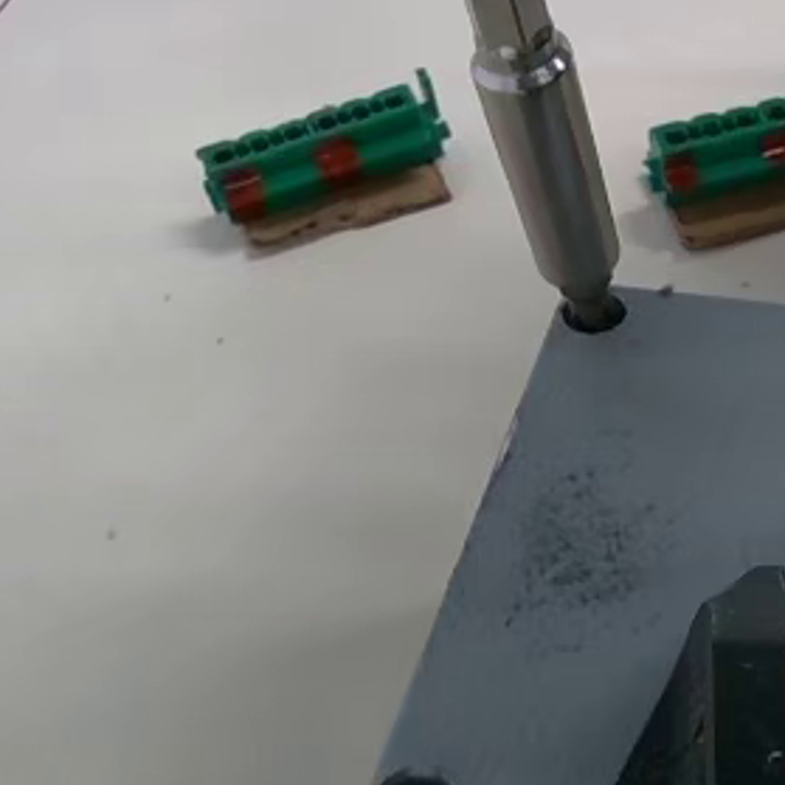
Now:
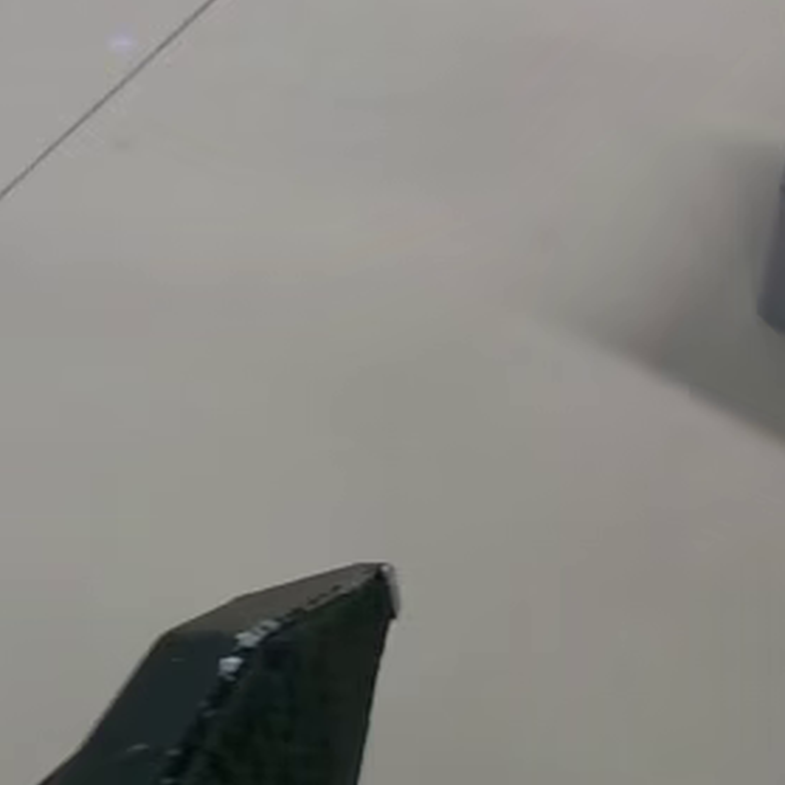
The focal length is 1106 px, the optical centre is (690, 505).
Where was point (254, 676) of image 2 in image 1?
on the gripper
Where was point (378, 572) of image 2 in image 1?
on the gripper
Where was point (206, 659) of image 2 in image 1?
on the gripper
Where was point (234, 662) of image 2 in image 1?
on the gripper
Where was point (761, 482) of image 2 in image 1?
out of view
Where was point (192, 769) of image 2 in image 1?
on the gripper
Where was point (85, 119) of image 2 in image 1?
out of view
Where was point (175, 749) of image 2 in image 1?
on the gripper
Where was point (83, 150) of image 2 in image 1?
out of view
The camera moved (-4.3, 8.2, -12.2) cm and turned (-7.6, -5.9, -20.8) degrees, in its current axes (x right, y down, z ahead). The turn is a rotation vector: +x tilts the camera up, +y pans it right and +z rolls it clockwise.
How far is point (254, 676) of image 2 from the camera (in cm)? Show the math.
Match in image 1: it moves with the camera, so can't triangulate
Estimated depth ≈ 7.0 cm
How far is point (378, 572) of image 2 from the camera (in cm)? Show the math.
Match in image 1: it moves with the camera, so can't triangulate
Estimated depth ≈ 9.4 cm
